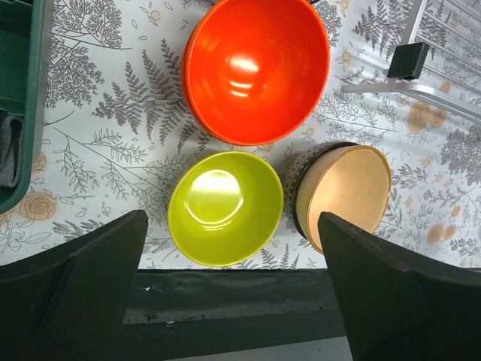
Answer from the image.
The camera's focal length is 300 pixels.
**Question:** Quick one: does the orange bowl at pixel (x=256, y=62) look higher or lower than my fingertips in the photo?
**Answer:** higher

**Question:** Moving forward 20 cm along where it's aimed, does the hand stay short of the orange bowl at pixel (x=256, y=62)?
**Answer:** no

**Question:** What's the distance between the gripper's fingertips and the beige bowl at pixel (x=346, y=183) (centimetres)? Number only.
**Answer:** 22.5

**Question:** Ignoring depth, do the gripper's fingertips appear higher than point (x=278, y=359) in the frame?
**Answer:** yes

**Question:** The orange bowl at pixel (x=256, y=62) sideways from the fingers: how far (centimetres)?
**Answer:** right: 1.9

